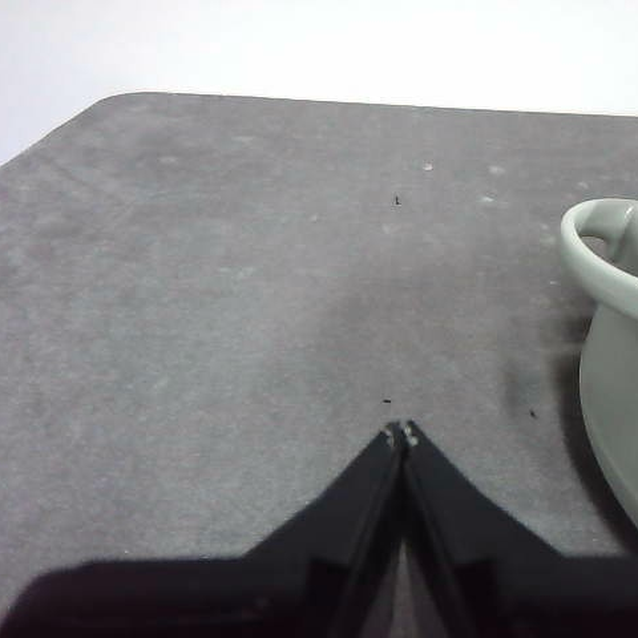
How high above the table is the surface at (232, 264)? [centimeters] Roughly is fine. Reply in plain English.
The surface at (232, 264) is 0 cm above the table.

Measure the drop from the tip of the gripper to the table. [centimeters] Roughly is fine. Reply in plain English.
The fingertips are 11 cm off the table.

